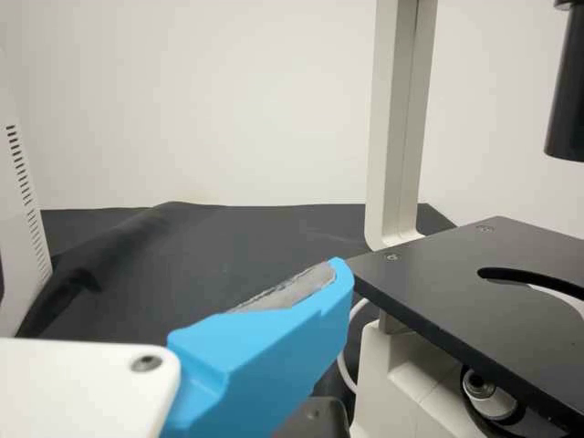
Who's farther from the camera here, the surface at column 57, row 306 or the stage at column 456, row 291? The surface at column 57, row 306
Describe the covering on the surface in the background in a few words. black cloth
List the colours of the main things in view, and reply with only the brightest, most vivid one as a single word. blue
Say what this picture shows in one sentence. A blue and white gripper is near a white apparatus with a flat black platform and an upright column, with dark cloth and a pale wall behind.
